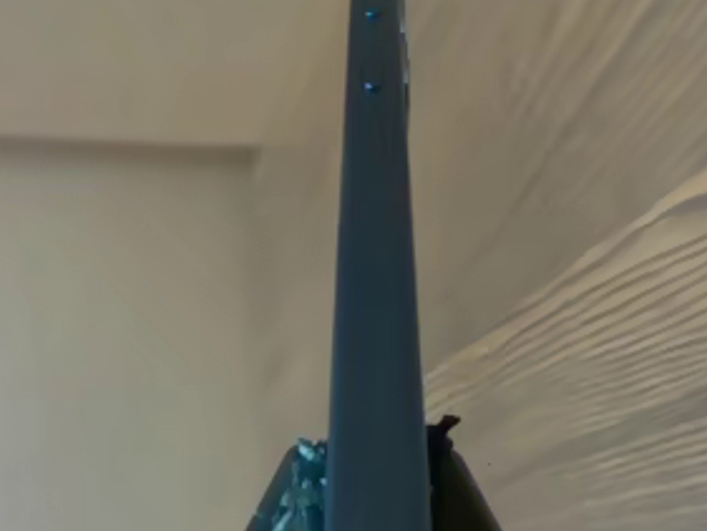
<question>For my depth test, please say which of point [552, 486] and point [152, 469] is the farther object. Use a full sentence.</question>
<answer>In terms of distance to the camera, between point [552, 486] and point [152, 469] the larger belongs to point [152, 469].</answer>
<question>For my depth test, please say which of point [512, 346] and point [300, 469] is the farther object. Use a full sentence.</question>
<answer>In terms of distance to the camera, between point [512, 346] and point [300, 469] the larger belongs to point [512, 346].</answer>
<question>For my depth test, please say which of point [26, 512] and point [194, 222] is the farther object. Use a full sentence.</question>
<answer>In terms of distance to the camera, between point [26, 512] and point [194, 222] the larger belongs to point [194, 222].</answer>
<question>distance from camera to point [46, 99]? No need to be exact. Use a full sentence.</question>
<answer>Seen from the camera, point [46, 99] lies at a depth of 85 centimetres.</answer>
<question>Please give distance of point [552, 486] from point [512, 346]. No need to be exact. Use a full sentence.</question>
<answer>The estimated distance from point [512, 346] to point [552, 486] is 7 centimetres.</answer>
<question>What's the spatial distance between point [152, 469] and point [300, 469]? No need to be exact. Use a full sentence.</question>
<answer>Point [300, 469] lies at a distance from point [152, 469] of about 87 centimetres.</answer>
